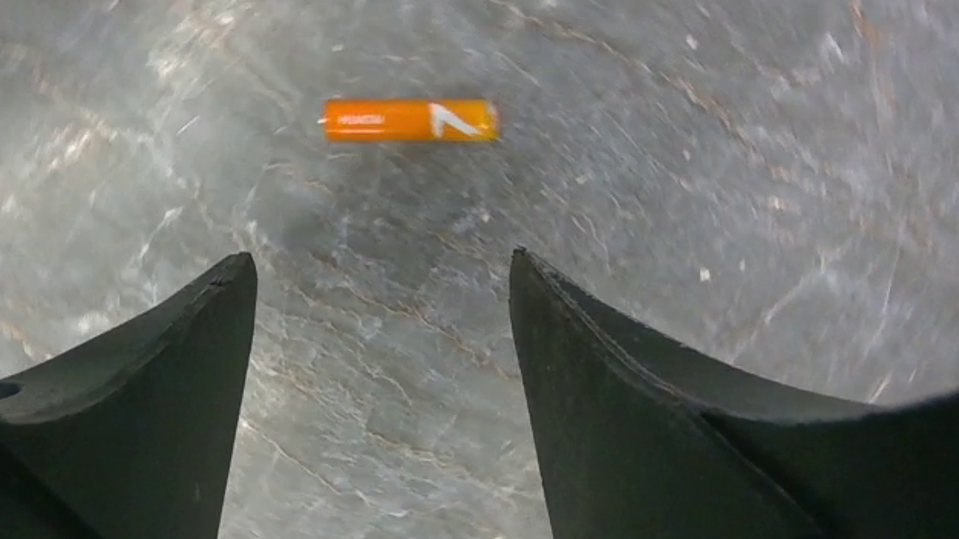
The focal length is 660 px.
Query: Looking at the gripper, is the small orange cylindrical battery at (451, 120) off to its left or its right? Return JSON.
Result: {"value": "right"}
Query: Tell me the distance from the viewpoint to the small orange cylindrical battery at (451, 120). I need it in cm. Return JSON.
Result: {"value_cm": 16.2}
